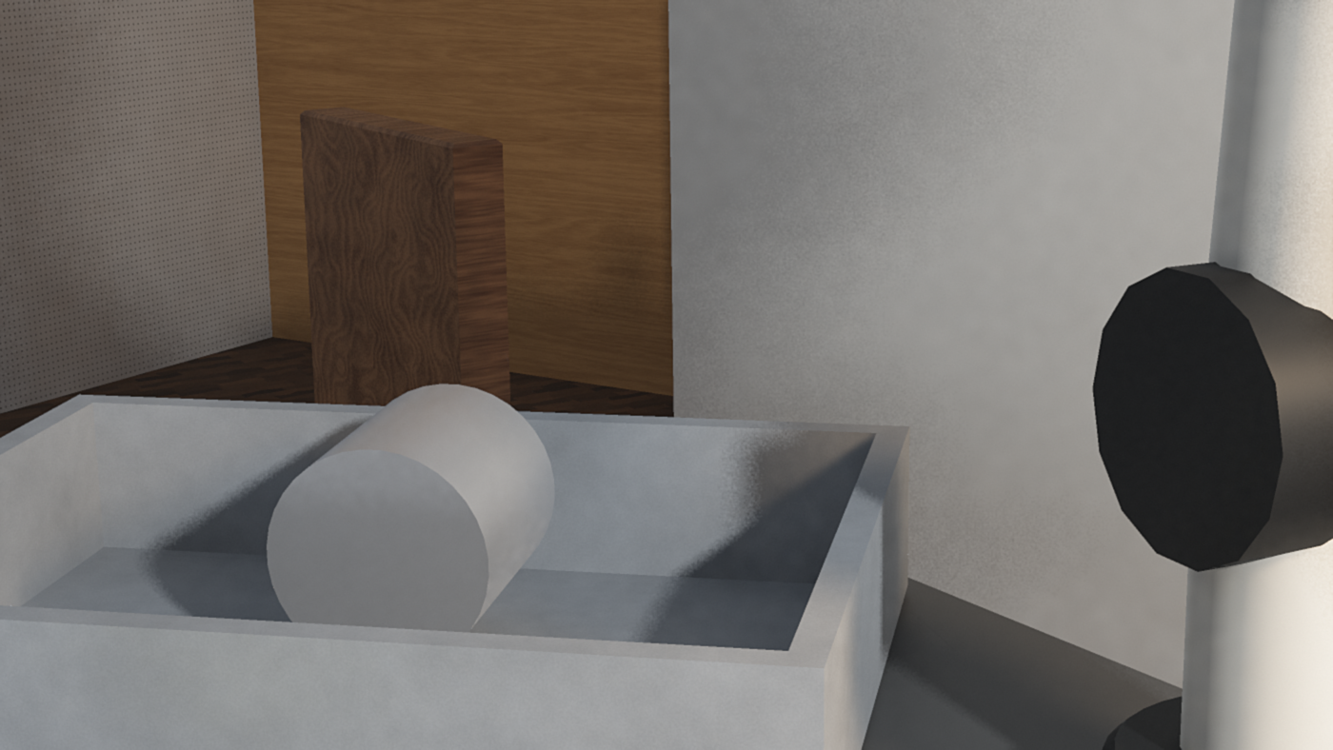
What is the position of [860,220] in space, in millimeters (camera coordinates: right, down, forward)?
(101, -81, 1169)

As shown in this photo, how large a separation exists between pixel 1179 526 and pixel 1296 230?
0.102m

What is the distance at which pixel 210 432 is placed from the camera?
3.462 ft

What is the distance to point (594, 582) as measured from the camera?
1.021 m

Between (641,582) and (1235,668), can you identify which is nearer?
(1235,668)

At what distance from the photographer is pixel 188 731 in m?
0.767

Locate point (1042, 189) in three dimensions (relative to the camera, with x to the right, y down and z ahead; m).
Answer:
(0.177, -0.087, 1.052)

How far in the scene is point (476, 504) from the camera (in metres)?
0.861

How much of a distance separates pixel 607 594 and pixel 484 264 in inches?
40.27

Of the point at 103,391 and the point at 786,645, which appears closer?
the point at 786,645

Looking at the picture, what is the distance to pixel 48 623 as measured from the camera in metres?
0.768

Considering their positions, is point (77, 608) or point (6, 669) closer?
point (6, 669)

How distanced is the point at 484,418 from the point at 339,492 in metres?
0.085

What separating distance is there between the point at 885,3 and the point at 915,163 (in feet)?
0.270

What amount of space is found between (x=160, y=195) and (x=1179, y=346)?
4.567m

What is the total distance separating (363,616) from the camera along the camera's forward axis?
2.867 feet

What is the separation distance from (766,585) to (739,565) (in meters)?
0.016

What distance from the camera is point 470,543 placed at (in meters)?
0.858

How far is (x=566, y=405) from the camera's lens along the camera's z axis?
473.9 centimetres

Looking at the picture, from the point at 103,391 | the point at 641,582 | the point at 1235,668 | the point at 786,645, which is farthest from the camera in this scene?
the point at 103,391

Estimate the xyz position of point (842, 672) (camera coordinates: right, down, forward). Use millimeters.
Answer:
(60, 102, 768)

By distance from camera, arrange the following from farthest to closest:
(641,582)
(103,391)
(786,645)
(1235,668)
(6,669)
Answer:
(103,391), (641,582), (786,645), (6,669), (1235,668)

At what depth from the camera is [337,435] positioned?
3.421 feet
